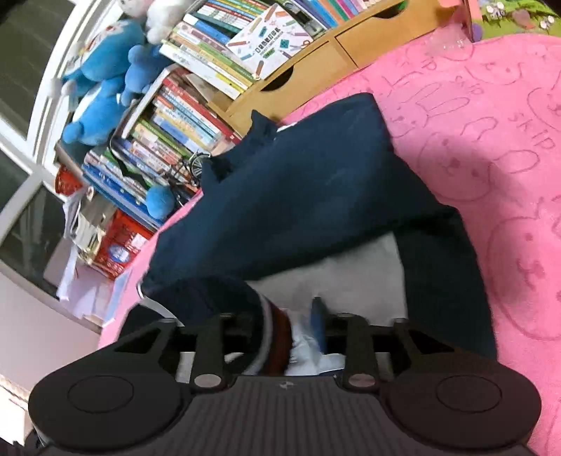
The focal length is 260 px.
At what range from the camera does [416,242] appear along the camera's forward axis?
146mm

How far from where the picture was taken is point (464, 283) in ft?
0.385

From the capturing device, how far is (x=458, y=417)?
37 mm

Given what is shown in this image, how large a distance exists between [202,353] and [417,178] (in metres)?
0.166

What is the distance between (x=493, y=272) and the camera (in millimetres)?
110

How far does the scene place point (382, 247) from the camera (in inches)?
6.36

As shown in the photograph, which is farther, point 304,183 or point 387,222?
point 304,183

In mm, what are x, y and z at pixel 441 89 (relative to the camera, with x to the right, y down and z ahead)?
(163, -160, 205)

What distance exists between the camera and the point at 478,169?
143mm

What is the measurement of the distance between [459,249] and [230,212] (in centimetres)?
24.6

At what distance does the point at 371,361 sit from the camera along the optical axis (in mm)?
64

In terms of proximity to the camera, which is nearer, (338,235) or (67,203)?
(338,235)

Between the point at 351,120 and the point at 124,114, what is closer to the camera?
the point at 351,120

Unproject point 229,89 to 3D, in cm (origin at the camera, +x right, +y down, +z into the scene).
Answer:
(-11.2, -30.5, 45.4)

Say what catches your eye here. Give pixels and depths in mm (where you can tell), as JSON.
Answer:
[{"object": "pink cloth", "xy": [491, 140], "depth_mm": 143}, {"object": "wooden drawer box", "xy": [316, 67], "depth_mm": 360}, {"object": "striped sleeve cuff", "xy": [274, 337]}]

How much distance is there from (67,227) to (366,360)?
32.75 inches

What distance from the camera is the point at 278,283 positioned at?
0.209 m

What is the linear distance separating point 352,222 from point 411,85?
0.210 metres
